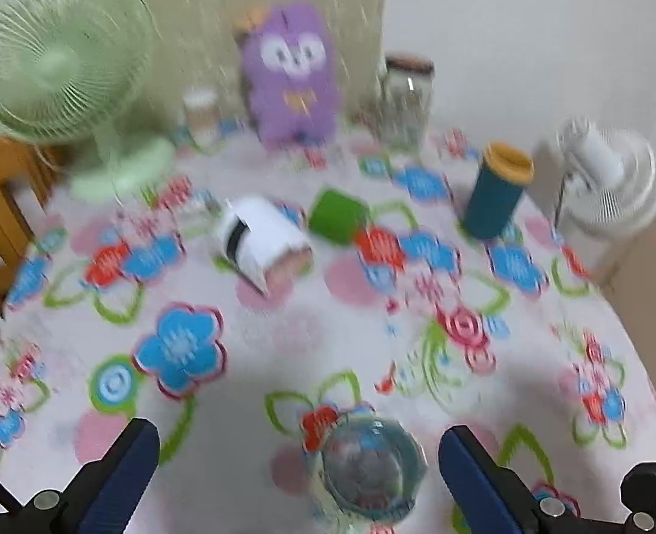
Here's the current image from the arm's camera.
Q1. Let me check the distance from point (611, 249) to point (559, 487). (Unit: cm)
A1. About 126.0 cm.

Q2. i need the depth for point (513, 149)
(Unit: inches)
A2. About 14.9 in.

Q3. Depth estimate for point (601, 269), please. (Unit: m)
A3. About 1.186 m.

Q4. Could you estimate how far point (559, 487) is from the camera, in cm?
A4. About 22.7 cm.

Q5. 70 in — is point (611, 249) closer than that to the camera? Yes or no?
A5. Yes.

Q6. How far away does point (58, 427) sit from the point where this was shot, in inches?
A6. About 9.1 in.

